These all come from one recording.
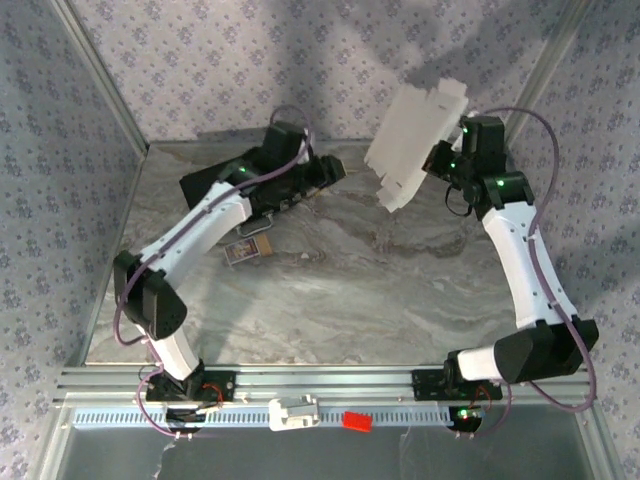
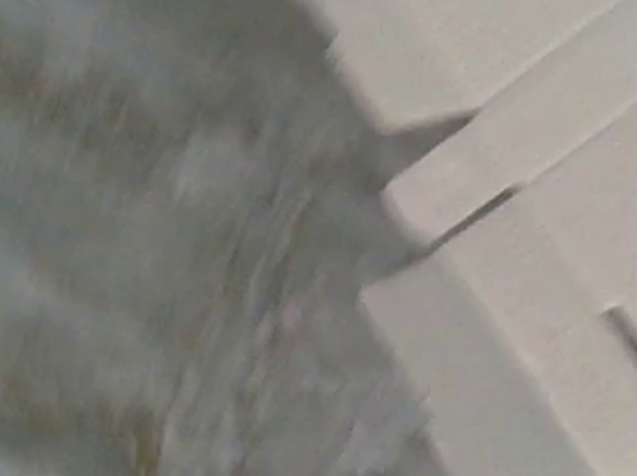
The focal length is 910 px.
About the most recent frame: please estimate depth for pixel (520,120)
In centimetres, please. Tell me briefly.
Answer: I'd estimate 25.4 cm.
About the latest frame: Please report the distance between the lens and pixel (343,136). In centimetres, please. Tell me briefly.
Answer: Close to 45.6 cm.
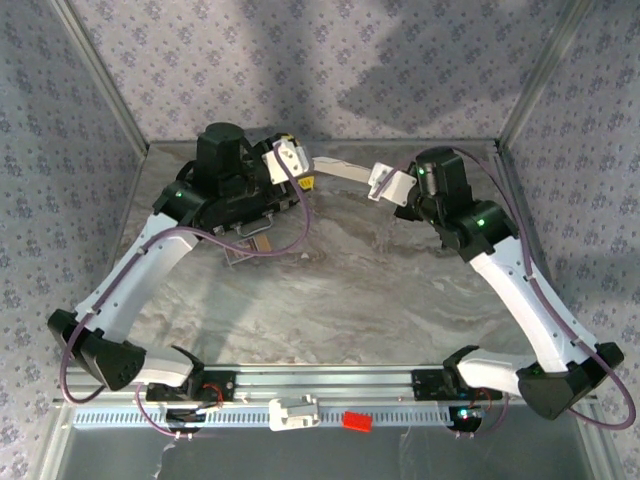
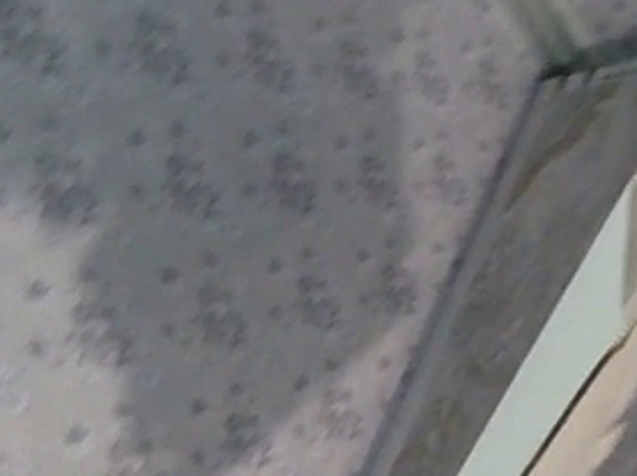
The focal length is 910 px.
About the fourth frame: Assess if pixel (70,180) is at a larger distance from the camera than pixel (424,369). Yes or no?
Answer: no
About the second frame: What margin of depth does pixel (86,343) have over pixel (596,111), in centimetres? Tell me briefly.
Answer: Depth difference is 11.1 cm.
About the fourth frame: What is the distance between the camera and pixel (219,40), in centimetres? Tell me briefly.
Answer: 64.3 cm.
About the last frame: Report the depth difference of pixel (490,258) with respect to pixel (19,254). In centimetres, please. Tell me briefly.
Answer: Roughly 20.2 cm farther from the camera.
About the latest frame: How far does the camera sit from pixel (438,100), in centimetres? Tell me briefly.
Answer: It's 78.5 cm away.
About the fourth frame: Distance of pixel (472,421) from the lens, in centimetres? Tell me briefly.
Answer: Depth: 63.2 cm.
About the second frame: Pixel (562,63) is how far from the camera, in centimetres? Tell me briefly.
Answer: I'd estimate 25.1 cm.
